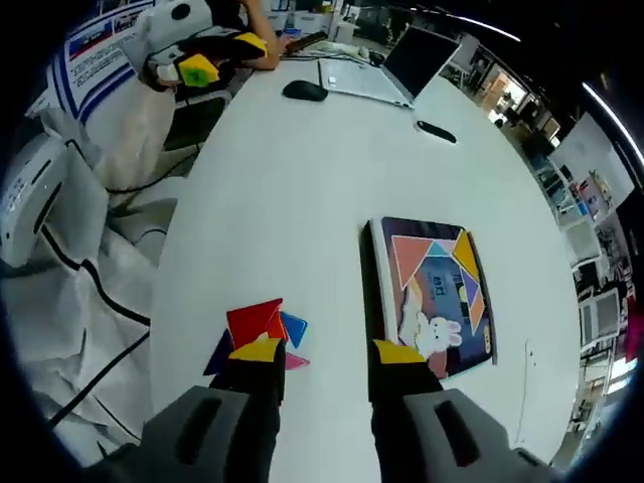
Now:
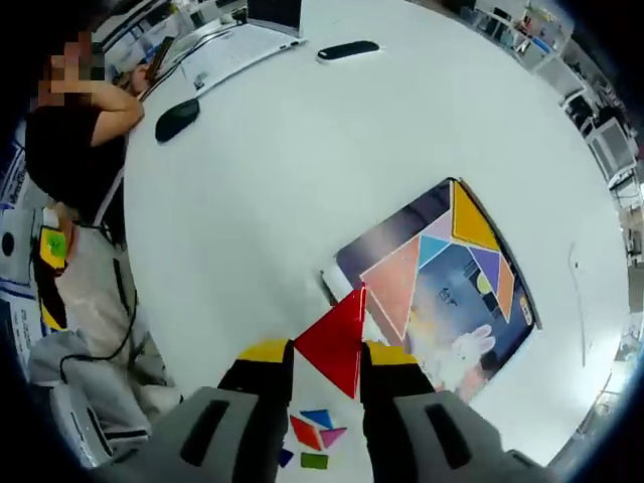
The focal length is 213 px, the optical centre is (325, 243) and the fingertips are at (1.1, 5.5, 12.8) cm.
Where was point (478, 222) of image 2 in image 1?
[470, 258]
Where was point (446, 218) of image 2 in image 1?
[451, 243]
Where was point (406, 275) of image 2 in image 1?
[417, 253]
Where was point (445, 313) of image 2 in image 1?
[433, 293]
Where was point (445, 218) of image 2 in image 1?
[451, 243]
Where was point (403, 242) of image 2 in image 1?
[422, 236]
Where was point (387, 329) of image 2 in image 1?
[395, 275]
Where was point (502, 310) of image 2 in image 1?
[471, 321]
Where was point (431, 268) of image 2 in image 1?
[433, 260]
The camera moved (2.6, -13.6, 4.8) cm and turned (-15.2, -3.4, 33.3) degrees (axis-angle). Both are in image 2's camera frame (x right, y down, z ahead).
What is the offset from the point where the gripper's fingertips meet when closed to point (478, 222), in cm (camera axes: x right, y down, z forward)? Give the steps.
Match in image 1: (470, 258)
Lens distortion: too large to triangulate
Depth by eye ≈ 16.7 cm
Right of the camera ≈ 14.8 cm
Down from the camera ≈ -2.0 cm
Offset = (right, down, depth) - fingertips = (14.8, -2.0, 16.7) - (1.1, 5.5, 12.8) = (13.7, -7.5, 3.9) cm
Between the fingers? no
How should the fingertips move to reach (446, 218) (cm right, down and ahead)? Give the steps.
Match in image 1: (451, 243)
Lens distortion: too large to triangulate
Depth by eye ≈ 17.2 cm
Right of the camera ≈ 11.1 cm
Down from the camera ≈ -2.2 cm
Offset = (right, down, depth) - fingertips = (11.1, -2.2, 17.2) - (1.1, 5.5, 12.8) = (10.0, -7.7, 4.4) cm
Between the fingers? no
